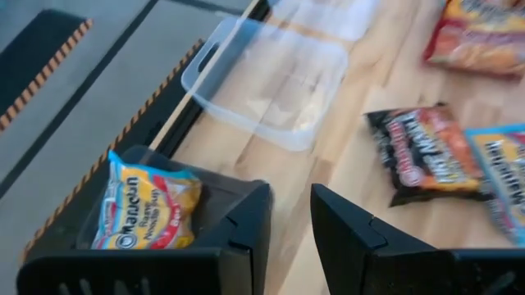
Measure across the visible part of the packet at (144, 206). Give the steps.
Actual size ≈ 9.9 cm
Edge pixels: (102, 199), (190, 215)
Size in the image = √((190 − 102)² + (215 − 199)²) = 89 px
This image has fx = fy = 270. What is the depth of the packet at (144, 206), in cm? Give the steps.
Depth = focal length × actual size ÷ size in the image = 270 × 9.9 ÷ 89 = 30.0 cm
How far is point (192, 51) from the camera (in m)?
1.619
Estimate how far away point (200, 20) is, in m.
1.719
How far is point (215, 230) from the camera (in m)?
0.067
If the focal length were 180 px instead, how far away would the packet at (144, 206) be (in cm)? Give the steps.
Depth = focal length × actual size ÷ size in the image = 180 × 9.9 ÷ 89 = 20.0 cm
